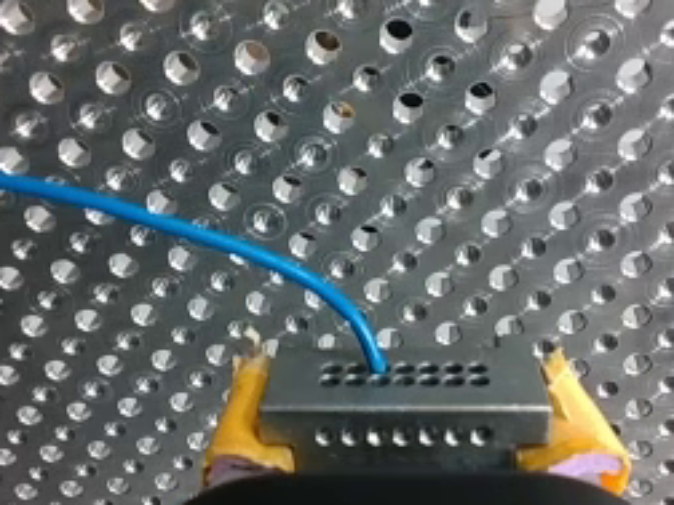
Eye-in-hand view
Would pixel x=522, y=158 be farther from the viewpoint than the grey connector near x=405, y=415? Yes
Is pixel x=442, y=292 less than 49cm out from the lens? Yes
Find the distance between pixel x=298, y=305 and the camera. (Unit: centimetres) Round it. 26cm
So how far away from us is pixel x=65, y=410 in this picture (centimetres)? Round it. 30cm
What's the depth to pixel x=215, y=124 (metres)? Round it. 0.23m
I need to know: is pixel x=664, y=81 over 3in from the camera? Yes
